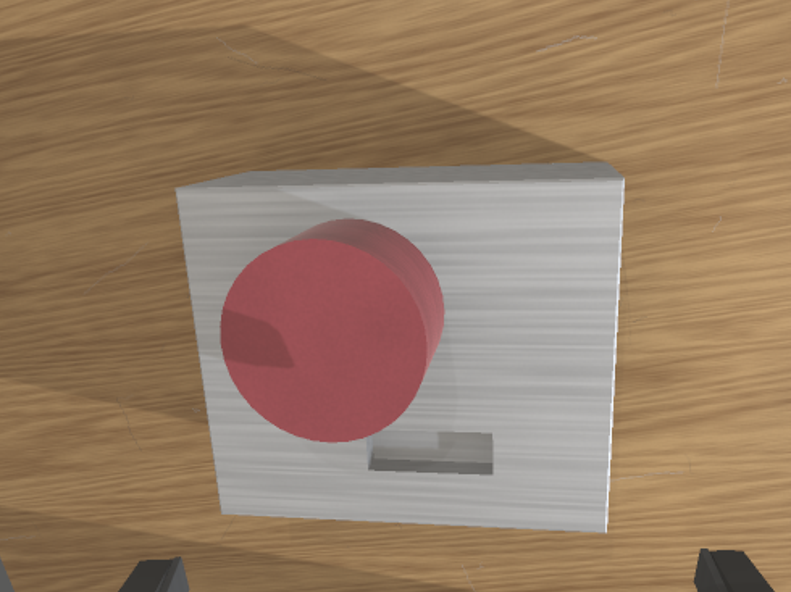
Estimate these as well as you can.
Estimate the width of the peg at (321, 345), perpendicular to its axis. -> 4.2 cm
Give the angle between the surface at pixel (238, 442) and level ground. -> 0 deg
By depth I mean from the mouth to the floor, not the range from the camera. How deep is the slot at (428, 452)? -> 0.6 cm
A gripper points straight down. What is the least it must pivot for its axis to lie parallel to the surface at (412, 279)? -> 0 deg
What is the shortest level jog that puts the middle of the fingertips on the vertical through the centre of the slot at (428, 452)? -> 1.6 cm
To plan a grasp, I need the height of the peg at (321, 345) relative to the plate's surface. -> 2.7 cm
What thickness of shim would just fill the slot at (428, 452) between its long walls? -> 1.1 cm
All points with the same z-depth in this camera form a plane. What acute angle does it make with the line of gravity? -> 72 deg
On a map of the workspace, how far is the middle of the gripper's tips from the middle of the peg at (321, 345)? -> 3.7 cm
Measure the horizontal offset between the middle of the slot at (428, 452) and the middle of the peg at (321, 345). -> 3.9 cm
